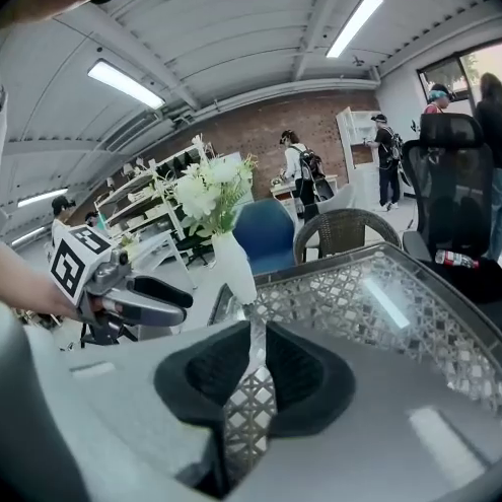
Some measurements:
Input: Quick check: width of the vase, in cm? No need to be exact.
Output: 7 cm
